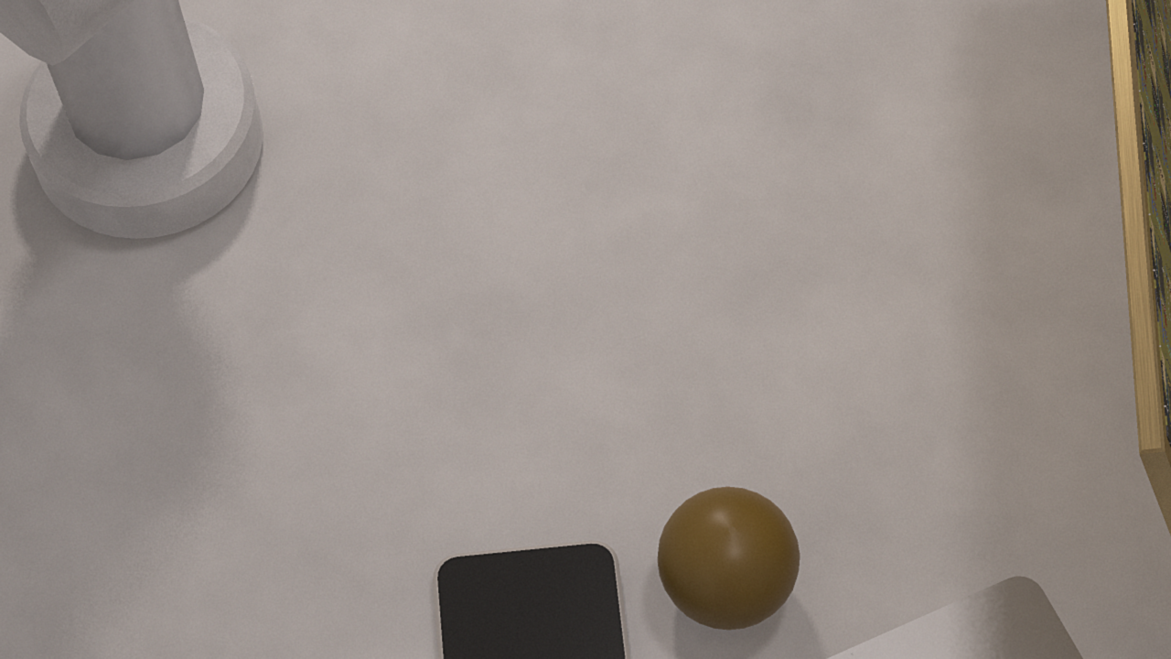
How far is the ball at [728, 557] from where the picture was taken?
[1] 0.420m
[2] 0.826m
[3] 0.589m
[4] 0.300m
[2]
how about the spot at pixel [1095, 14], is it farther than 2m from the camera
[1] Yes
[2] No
[2]
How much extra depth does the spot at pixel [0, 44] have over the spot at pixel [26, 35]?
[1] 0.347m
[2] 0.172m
[2]
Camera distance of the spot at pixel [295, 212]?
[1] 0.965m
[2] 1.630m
[1]
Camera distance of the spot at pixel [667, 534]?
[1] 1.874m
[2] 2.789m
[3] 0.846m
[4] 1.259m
[3]
